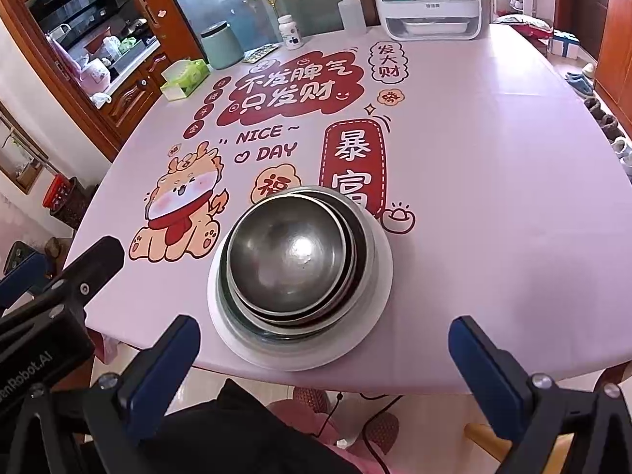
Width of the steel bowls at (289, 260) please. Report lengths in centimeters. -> Approximately 13.5 centimeters
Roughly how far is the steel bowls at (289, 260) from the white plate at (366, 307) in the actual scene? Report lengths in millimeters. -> Approximately 95 millimeters
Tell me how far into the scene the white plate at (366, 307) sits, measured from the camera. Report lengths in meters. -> Approximately 0.293 meters
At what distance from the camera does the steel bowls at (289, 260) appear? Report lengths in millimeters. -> Approximately 265 millimeters
